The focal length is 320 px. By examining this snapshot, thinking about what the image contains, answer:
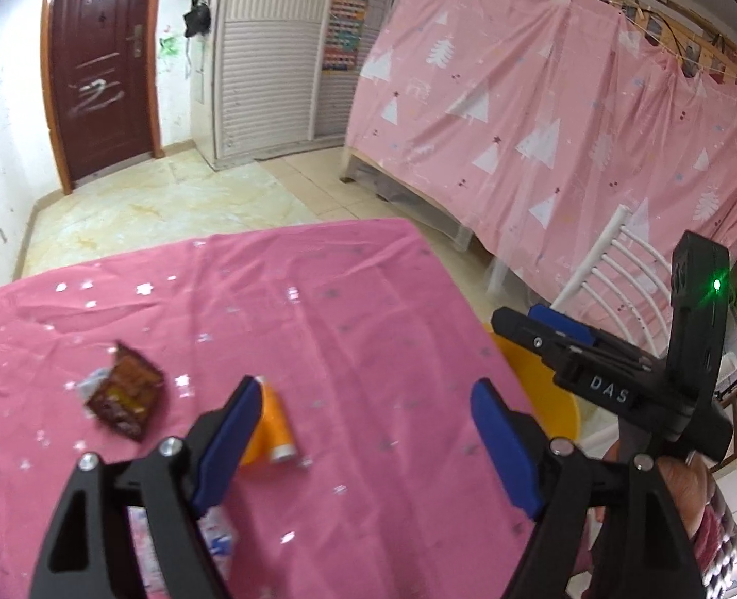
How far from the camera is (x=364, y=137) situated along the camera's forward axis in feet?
5.48

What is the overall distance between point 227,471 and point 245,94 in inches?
85.70

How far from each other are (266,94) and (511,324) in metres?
2.19

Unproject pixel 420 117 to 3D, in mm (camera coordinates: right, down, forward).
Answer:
(262, -905, 1385)

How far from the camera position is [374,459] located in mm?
188

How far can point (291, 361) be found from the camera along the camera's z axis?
22.9cm

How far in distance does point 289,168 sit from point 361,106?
0.69 metres

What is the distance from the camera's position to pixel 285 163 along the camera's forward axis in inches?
80.87

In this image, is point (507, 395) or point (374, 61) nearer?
point (507, 395)

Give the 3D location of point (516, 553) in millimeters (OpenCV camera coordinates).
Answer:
(102, 173, 147)

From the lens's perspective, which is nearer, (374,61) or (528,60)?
(528,60)

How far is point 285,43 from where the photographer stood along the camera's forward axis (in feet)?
4.89

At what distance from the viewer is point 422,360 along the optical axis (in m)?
0.25

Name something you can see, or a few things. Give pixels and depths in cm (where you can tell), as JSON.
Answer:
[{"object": "white printed wrapper", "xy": [217, 538]}, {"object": "white cap", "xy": [284, 452], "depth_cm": 16.7}, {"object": "tabletop", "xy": [362, 339], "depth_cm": 25.4}, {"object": "brown snack wrapper", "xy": [124, 396], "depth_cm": 15.3}]

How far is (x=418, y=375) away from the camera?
23.9 cm

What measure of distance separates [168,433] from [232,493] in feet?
0.20

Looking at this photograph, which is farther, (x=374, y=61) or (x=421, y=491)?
(x=374, y=61)

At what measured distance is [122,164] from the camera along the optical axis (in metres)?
1.75
